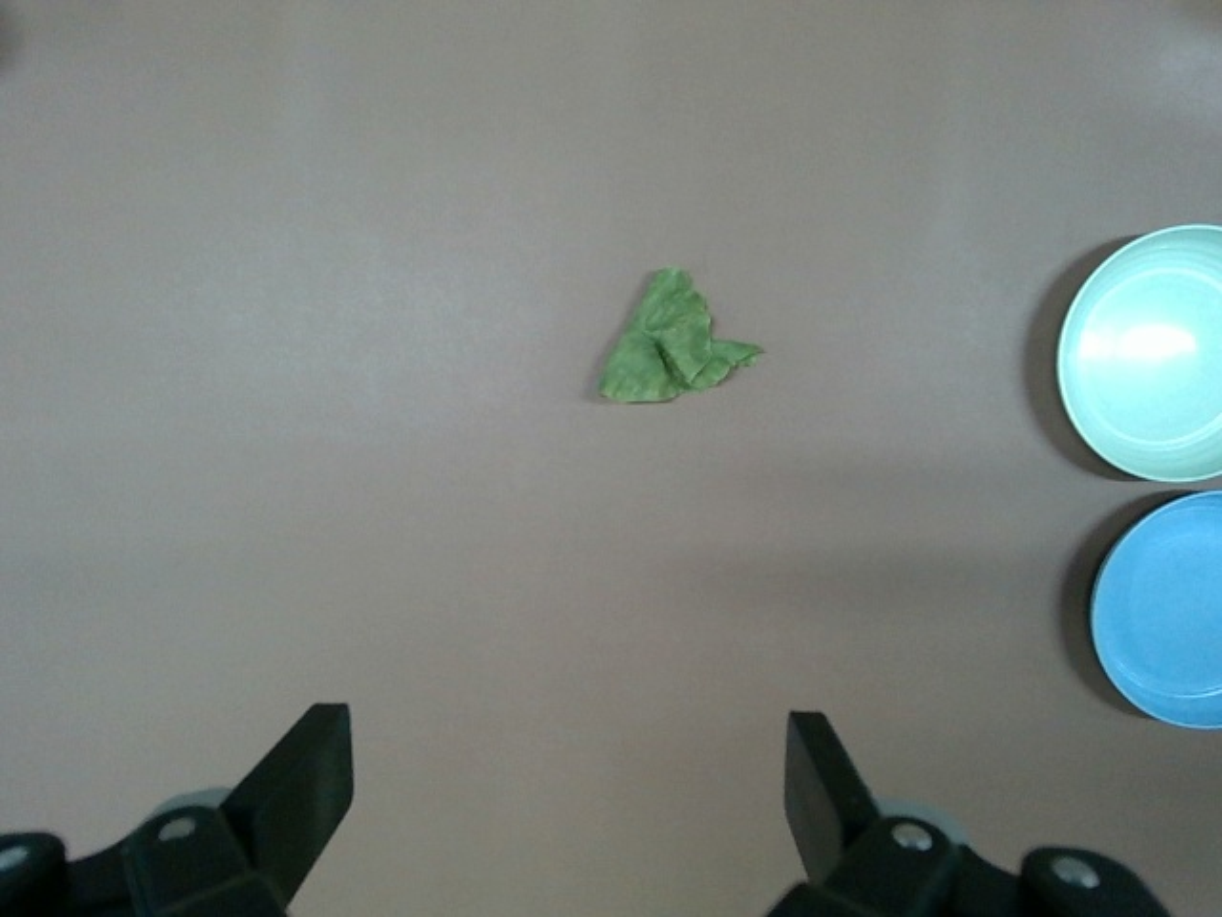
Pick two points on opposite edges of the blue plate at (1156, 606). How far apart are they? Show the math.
Real span ≈ 17.1 cm
Opposite edges: (1157, 511), (1157, 717)
Apparent span = 717 - 511 = 206 px
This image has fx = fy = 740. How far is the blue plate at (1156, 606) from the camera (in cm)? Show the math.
Distance = focal length · real span / apparent span = 740 · 17.1 / 206 = 61.4 cm
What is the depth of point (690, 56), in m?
0.579
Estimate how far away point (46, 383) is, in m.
0.604
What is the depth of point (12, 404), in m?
0.606
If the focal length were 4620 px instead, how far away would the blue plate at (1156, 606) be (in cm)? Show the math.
Distance = focal length · real span / apparent span = 4620 · 17.1 / 206 = 383.5 cm
